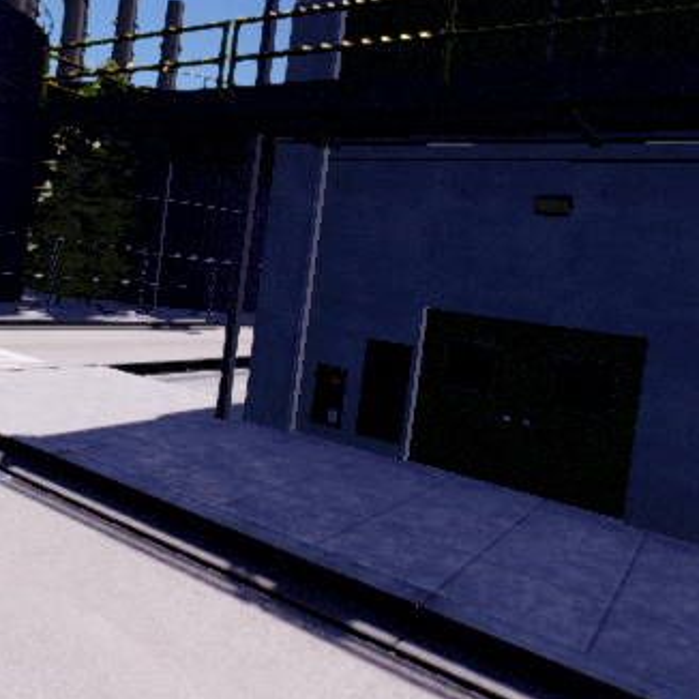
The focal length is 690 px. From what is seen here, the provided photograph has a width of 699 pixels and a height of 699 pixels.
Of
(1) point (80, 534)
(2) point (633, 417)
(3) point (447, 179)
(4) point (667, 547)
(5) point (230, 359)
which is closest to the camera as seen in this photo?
(1) point (80, 534)

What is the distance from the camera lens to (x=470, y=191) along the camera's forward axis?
10463mm

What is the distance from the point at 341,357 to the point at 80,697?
7522 millimetres

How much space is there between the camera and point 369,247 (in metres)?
11.2

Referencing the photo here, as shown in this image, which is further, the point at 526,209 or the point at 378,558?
the point at 526,209

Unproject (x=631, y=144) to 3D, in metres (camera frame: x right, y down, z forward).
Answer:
(3.58, -2.73, 9.50)

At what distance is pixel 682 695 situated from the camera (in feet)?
18.4

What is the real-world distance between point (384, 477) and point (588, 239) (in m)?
4.27

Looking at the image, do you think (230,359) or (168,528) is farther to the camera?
(230,359)

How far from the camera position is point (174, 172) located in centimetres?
3713

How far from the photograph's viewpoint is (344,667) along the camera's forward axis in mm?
5563

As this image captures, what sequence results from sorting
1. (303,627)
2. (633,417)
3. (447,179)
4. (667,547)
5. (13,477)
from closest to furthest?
(303,627), (13,477), (667,547), (633,417), (447,179)

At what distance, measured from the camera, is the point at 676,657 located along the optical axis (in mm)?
6268

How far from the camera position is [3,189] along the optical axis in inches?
1036

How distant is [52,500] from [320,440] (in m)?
4.87

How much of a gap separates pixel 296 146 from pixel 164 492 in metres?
6.47

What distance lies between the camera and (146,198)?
36.8m

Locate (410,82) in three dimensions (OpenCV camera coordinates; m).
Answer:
(0.63, -3.01, 7.64)

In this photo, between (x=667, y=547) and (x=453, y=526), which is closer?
(x=453, y=526)

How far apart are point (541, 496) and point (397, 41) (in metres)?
6.46

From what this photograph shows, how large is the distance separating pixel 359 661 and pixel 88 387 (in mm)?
8980

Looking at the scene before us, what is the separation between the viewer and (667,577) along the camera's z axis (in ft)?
26.5

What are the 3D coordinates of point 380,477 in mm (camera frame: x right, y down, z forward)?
(336, 1741, 10022)
